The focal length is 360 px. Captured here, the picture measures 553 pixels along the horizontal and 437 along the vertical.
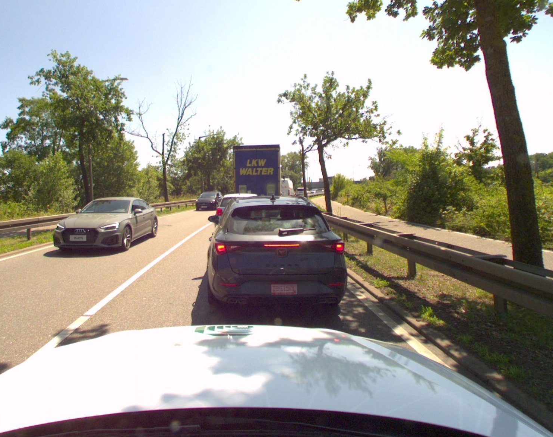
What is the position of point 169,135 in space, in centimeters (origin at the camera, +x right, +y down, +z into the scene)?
(-831, -624, 2632)

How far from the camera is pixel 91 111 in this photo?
13.5m

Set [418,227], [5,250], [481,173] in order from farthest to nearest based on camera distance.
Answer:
[481,173] → [418,227] → [5,250]

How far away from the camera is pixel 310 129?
1570 centimetres

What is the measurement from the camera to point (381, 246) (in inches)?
256

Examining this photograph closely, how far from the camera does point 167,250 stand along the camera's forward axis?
9.14m

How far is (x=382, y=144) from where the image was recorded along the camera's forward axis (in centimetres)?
1426

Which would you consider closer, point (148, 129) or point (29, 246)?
point (29, 246)

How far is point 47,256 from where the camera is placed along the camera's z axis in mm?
7987

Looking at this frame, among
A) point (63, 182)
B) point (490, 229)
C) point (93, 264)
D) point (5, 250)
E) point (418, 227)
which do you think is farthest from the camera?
point (63, 182)

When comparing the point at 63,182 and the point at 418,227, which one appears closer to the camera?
the point at 418,227

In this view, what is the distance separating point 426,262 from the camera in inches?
197

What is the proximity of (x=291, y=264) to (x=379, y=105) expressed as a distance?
1400 centimetres

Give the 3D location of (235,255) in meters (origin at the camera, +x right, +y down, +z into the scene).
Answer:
(-0.48, 0.40, 4.06)

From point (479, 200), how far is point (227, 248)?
35.9ft

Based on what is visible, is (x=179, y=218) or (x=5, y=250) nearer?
(x=5, y=250)

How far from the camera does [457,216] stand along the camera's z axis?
1226cm

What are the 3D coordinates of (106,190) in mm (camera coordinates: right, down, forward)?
(-14177, -2203, 28027)

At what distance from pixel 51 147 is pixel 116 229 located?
117 feet

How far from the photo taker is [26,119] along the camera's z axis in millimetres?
36625

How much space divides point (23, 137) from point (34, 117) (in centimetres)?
265

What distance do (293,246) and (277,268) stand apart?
1.00ft

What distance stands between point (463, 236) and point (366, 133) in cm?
517
